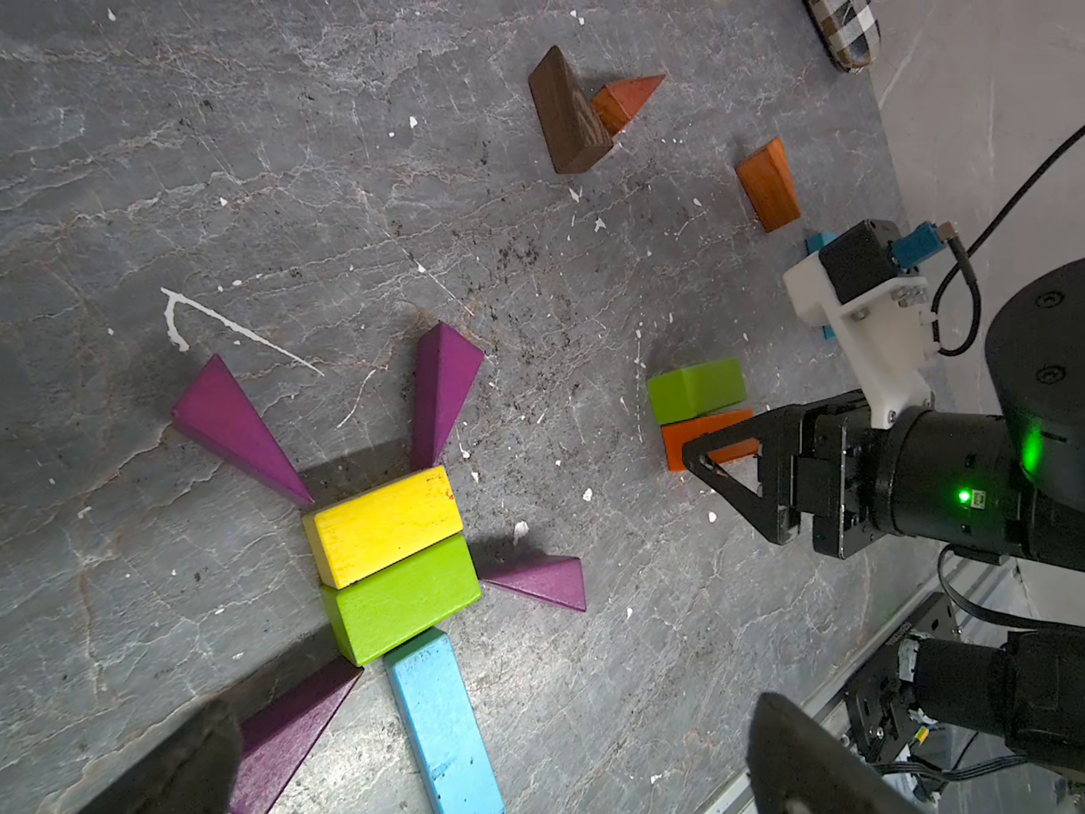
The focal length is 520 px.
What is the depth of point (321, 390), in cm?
23.6
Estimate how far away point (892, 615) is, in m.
0.466
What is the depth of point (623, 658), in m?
0.304
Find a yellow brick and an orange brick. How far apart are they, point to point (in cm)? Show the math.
Yellow brick: pixel (365, 533), depth ≈ 20.9 cm
Orange brick: pixel (683, 431), depth ≈ 33.3 cm
Difference across the image ≈ 17.9 cm
Depth difference = 33.3 − 20.9 = 12.4 cm
Straight-line distance = √(difference across the image² + depth difference²) = √(17.9² + 12.4²) = 21.8 cm
